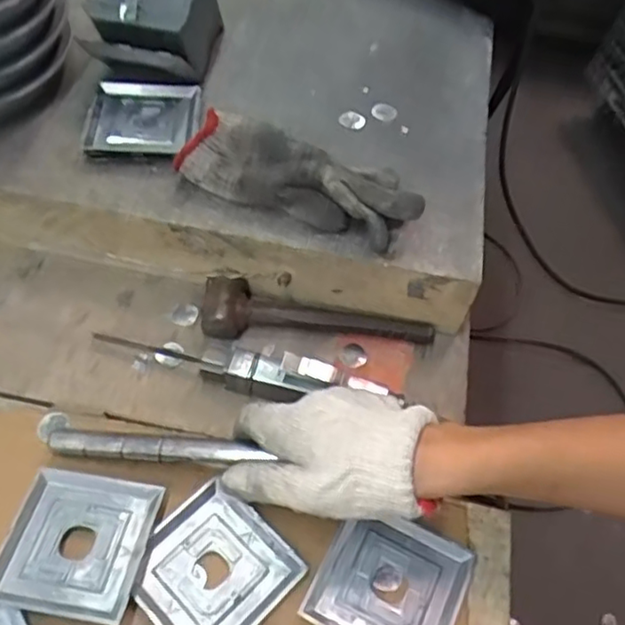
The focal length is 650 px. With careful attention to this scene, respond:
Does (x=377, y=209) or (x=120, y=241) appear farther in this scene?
(x=120, y=241)

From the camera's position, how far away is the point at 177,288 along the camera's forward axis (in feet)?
1.891

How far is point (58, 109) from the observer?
0.592 m

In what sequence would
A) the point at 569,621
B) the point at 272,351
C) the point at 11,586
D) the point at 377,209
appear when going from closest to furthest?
the point at 11,586
the point at 377,209
the point at 272,351
the point at 569,621

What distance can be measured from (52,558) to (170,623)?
0.086 meters

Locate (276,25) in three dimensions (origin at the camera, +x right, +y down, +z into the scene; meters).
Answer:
(-0.040, -0.323, 0.734)

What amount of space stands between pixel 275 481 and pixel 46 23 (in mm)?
425

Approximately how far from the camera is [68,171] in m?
0.536

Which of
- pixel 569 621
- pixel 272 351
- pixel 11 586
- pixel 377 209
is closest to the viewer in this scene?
pixel 11 586

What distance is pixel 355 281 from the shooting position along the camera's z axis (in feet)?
1.719

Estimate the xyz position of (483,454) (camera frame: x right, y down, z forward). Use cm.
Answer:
(10.2, 8.5, 39.0)

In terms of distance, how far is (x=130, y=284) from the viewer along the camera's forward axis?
57.0cm

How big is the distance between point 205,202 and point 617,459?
34.9 cm

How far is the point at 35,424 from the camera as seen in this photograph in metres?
0.475

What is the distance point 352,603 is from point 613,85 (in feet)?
5.504

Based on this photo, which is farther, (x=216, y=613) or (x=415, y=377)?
(x=415, y=377)

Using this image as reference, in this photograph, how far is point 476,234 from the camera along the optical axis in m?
0.514

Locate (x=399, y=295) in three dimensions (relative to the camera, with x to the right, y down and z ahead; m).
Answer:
(0.070, -0.014, 0.524)

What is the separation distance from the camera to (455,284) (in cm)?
50.1

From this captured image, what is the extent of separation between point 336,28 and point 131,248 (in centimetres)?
35.2

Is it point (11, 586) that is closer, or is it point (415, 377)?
point (11, 586)

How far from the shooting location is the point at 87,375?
1.682 feet

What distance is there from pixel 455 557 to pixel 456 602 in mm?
28
